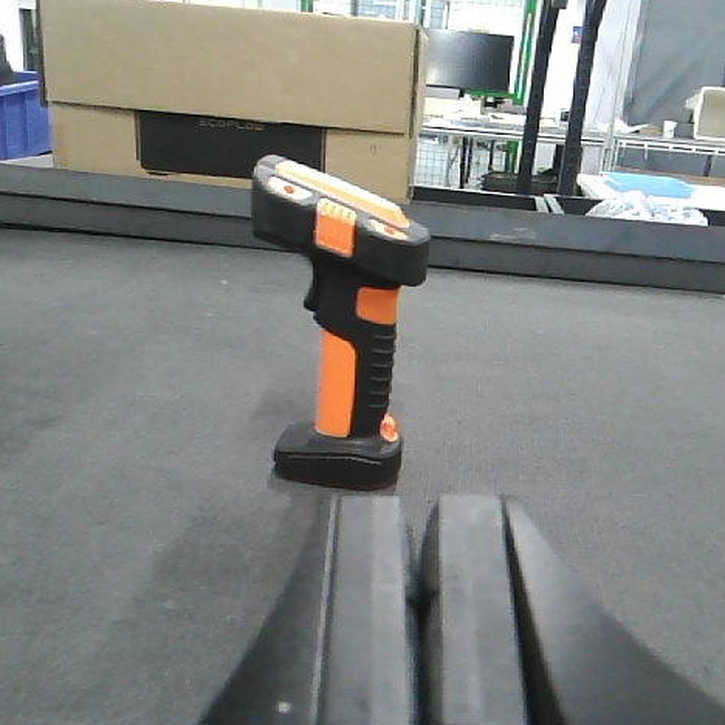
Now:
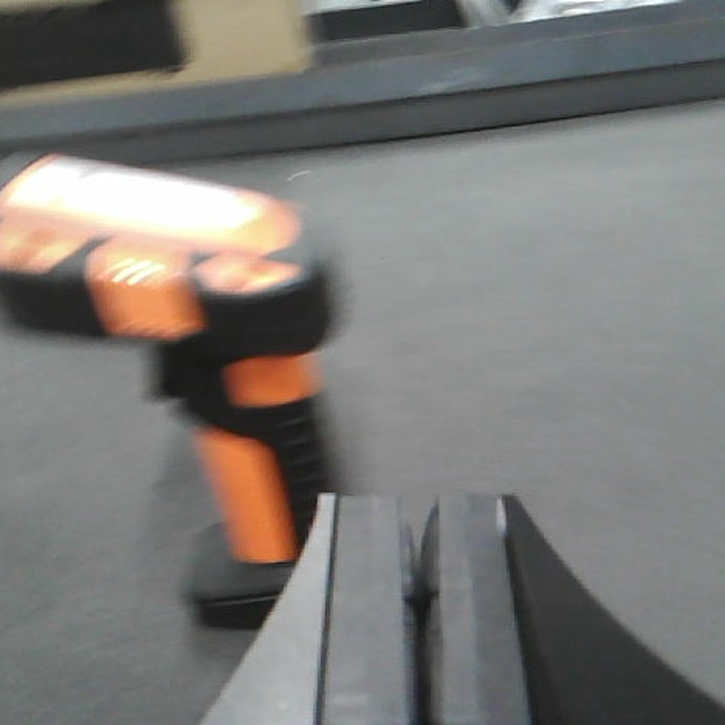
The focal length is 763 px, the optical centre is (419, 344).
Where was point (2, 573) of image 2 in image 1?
[148, 428]
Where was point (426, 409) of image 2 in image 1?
[448, 412]
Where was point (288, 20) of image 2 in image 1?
[401, 168]
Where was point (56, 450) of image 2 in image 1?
[188, 380]
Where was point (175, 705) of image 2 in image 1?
[257, 502]
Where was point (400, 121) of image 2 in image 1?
[468, 256]
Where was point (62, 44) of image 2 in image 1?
[234, 148]
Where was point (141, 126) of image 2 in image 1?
hidden
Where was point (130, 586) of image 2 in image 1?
[233, 449]
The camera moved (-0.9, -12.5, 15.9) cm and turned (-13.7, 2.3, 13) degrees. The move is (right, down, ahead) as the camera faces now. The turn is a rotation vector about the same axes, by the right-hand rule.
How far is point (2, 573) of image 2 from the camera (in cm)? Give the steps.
In image 1: (148, 428)
Lens distortion: small
With the camera's turn undone = (148, 428) rotated by (13.7, -2.3, -13) degrees = (121, 309)
Parallax in y = 309 − 573 = -264 px
Pixels from centre = 309 − 344 = -35 px
Depth = (focal length × move down − pixels from centre × move ahead) / parallax = (763 × (-12.5) − (-35) × 15.9) / (-264) = (-9537.5 − (-556.5)) / (-264) = -8981 / (-264) = 34.0 cm
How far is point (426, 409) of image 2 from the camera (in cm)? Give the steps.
In image 1: (448, 412)
Lens distortion: small
With the camera's turn undone = (448, 412) rotated by (13.7, -2.3, -13) degrees = (411, 225)
Parallax in y = 225 − 409 = -184 px
Pixels from centre = 225 − 344 = -119 px
Depth = (focal length × move down − pixels from centre × move ahead) / parallax = (763 × (-12.5) − (-119) × 15.9) / (-184) = (-9537.5 − (-1892.1)) / (-184) = -7645.4 / (-184) = 41.6 cm
